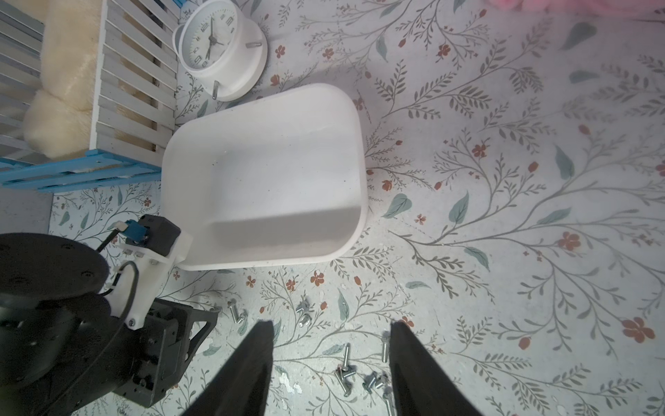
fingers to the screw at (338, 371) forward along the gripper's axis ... 3.6 in
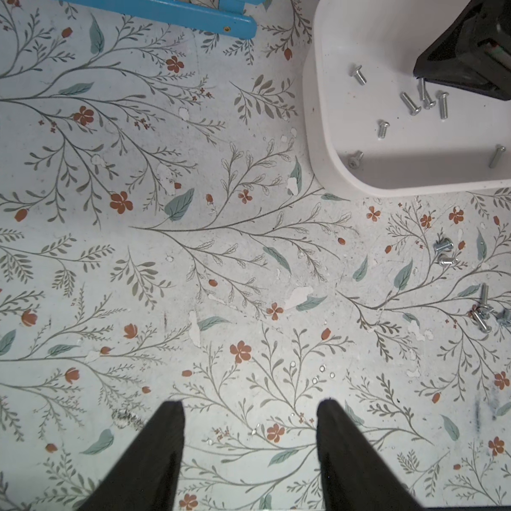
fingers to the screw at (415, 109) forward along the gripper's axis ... 9.9 in
